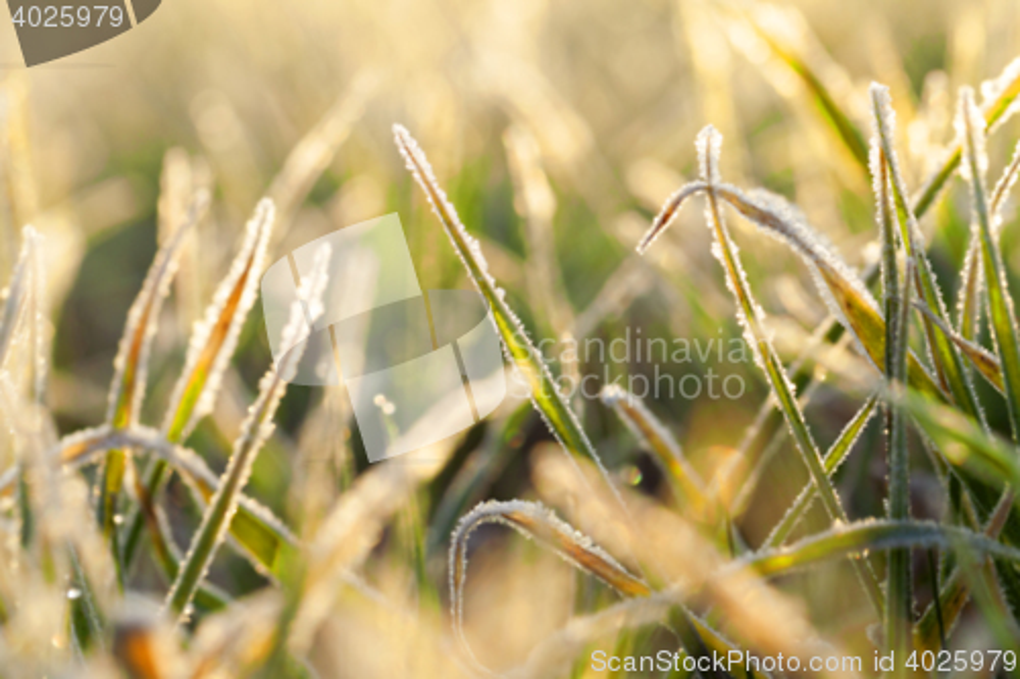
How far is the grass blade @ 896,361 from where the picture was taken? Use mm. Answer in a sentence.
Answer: The grass blade @ 896,361 appears at a camera distance of 111mm.
